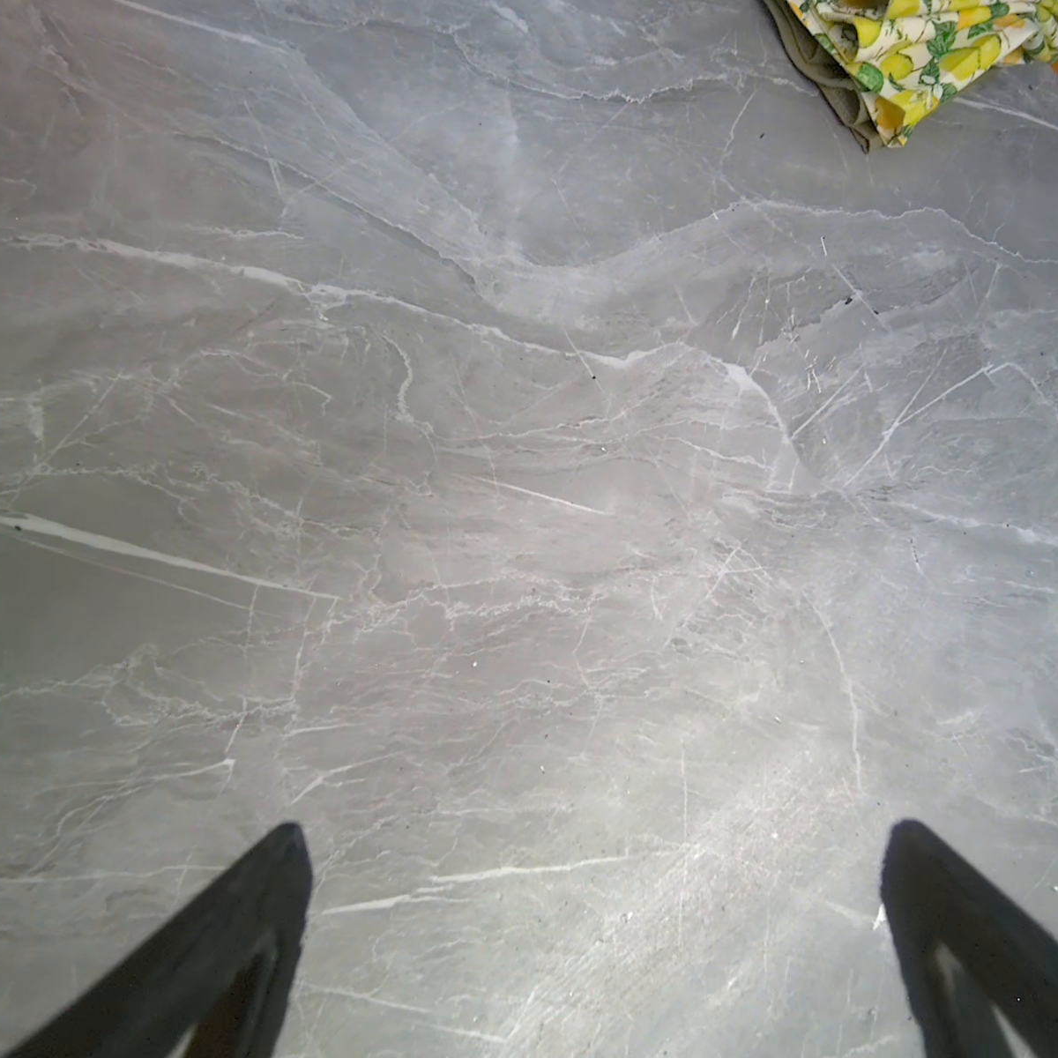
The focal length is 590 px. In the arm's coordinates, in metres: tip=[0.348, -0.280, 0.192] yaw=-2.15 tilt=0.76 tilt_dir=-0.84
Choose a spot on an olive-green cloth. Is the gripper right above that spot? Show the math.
Olive-green cloth: at (830, 81)
Going straight down, the gripper lands at: (508, 749)
Offset right in the image ≈ 0.182 m
Offset up in the image ≈ 0.366 m
Image right, in the arm's axes = (cos(yaw), sin(yaw)) = (cos(-2.15), sin(-2.15)) = (-0.547, -0.837)
Image up, in the arm's axes = (-sin(yaw), cos(yaw)) = (0.837, -0.547)
Move = offset right * image right + offset up * image up = 0.182 * (-0.547, -0.837) + 0.366 * (0.837, -0.547) = (0.207, -0.353) m
Target = tip + move = (0.348, -0.280) + (0.207, -0.353) = (0.555, -0.633) m
Distance to move = sqrt(0.207^2 + (-0.353)^2) = 0.409 m
Lined up (within 0.02 m)? 0.409 >= 0.02, so no
